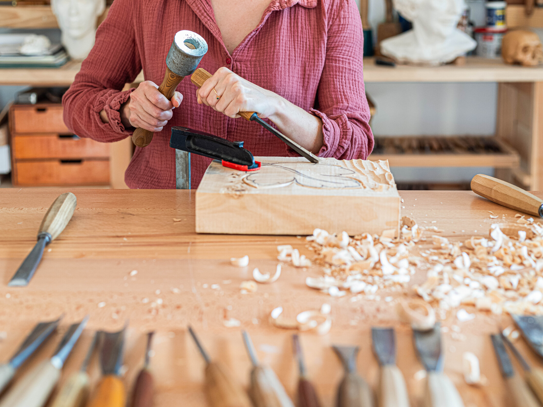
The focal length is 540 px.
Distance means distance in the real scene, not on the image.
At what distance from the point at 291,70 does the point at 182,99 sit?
283 millimetres

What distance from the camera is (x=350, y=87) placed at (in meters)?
1.25

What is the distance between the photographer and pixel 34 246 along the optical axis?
2.49 ft

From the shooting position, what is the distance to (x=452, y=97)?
2.55 m

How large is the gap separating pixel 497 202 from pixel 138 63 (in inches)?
35.3

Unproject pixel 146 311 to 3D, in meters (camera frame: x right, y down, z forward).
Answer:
(-0.14, 0.12, 0.61)

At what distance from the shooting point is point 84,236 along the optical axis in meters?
0.82

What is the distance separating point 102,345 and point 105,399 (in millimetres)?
96

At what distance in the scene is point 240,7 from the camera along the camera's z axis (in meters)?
1.26

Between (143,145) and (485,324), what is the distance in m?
0.77

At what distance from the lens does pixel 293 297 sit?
0.64 metres

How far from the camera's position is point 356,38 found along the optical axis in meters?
1.28

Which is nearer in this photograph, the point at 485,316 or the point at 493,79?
the point at 485,316

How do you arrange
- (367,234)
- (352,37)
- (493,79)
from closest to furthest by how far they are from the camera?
(367,234) < (352,37) < (493,79)

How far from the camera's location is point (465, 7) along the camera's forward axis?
89.5 inches

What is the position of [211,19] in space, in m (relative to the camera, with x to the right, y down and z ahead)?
(-0.13, -0.41, 1.20)

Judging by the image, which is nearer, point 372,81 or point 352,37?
point 352,37

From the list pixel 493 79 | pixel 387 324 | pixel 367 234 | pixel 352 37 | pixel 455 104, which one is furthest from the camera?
pixel 455 104

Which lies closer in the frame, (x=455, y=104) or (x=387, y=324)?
(x=387, y=324)

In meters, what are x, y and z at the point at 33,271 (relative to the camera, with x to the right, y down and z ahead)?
(-0.30, 0.09, 0.69)

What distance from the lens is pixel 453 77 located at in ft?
6.74

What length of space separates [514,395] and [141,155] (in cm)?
105

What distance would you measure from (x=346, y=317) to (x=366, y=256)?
0.51ft
